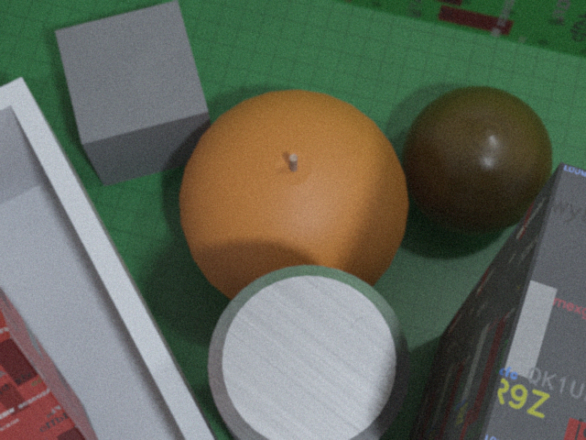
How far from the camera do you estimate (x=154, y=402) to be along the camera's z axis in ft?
1.313

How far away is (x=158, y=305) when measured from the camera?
41.4cm

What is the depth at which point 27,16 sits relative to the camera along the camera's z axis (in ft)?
1.481

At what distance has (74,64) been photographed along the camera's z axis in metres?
0.393

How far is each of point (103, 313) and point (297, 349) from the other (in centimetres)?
15.6

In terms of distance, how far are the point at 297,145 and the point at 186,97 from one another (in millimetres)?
58

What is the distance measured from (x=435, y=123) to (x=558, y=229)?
167mm

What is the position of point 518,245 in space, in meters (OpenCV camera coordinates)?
(0.054, 0.006, 0.252)

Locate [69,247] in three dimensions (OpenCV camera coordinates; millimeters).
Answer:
(-89, 11, 418)

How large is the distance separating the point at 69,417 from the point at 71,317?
7.1 centimetres

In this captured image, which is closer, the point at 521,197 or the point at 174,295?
the point at 521,197

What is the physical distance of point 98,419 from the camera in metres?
0.398

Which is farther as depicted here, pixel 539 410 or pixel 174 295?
pixel 174 295

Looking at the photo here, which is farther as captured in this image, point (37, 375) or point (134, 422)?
point (134, 422)

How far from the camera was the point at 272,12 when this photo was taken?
452 millimetres

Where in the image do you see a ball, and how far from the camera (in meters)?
(476, 159), 0.374 meters

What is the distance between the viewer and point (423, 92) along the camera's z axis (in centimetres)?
44.1

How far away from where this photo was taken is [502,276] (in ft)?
0.868
